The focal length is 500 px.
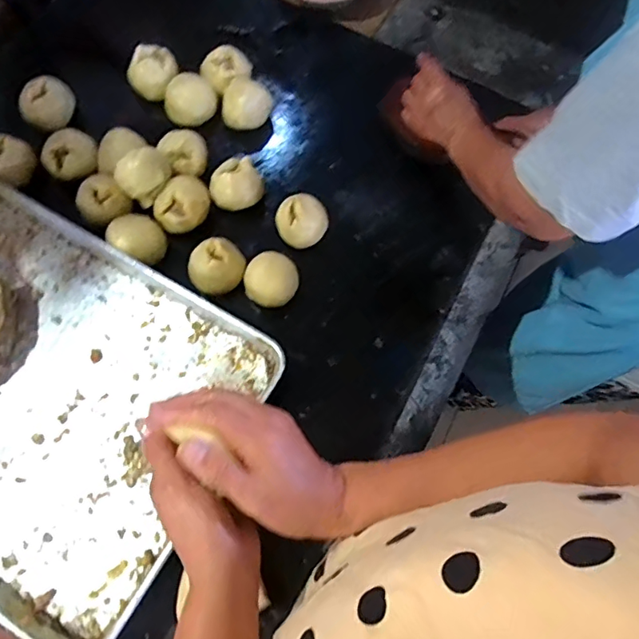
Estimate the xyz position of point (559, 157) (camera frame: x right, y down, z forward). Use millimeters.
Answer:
(215, -145, 449)

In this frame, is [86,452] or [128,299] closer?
[86,452]

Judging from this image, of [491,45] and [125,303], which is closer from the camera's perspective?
[125,303]

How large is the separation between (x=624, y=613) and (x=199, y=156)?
0.723 metres

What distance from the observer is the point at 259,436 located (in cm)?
33.6

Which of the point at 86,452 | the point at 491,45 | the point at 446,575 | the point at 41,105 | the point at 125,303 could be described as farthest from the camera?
the point at 491,45

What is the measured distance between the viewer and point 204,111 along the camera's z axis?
792 mm

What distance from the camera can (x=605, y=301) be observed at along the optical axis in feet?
2.093

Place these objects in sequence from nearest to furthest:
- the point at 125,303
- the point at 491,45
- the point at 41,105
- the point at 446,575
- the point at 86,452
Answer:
the point at 446,575 → the point at 86,452 → the point at 125,303 → the point at 41,105 → the point at 491,45

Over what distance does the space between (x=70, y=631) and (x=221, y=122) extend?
72.0 cm

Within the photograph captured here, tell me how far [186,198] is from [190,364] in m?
0.233

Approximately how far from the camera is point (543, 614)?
201mm

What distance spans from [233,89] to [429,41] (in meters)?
0.371

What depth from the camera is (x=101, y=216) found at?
0.693 metres

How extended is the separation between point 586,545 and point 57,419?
623 millimetres

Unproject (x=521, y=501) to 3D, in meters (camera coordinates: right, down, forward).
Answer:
(0.104, 0.093, 0.258)

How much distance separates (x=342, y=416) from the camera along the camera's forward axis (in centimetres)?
66.3

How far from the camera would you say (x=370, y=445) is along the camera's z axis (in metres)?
0.657

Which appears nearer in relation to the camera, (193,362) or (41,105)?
(193,362)

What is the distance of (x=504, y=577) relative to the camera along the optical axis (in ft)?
0.702

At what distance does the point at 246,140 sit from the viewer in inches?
32.03

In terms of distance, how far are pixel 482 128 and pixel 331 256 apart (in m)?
0.269

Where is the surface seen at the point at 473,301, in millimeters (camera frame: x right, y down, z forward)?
(225, -26, 735)
